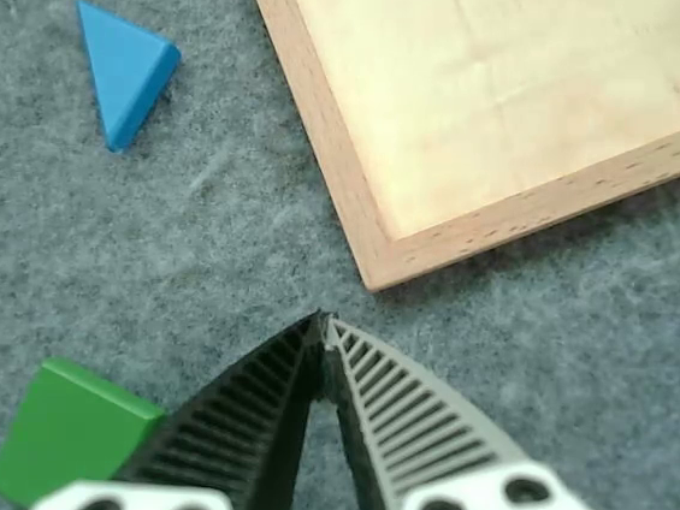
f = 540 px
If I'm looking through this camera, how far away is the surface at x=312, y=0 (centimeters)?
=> 15.1 cm.
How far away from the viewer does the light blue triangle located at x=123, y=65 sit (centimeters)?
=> 15.1 cm.
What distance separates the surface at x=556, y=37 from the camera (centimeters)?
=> 13.8 cm.
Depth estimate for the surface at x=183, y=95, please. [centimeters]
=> 15.6 cm.
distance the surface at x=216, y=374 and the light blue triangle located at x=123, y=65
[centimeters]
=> 8.8 cm.
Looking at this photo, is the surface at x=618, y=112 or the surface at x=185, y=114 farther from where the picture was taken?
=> The surface at x=185, y=114.
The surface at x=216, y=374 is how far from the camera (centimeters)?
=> 14.3 cm.
